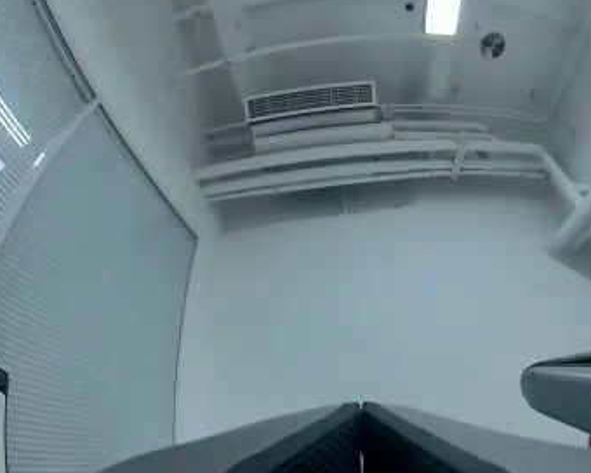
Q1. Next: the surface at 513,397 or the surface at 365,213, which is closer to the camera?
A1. surface at 513,397

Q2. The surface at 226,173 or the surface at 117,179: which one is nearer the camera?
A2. surface at 117,179

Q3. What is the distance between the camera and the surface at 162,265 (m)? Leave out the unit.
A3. 1.50

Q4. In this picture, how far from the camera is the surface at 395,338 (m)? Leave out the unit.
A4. 1.44

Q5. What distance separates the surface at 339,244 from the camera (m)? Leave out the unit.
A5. 1.95

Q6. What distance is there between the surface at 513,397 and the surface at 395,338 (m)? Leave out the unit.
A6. 0.84

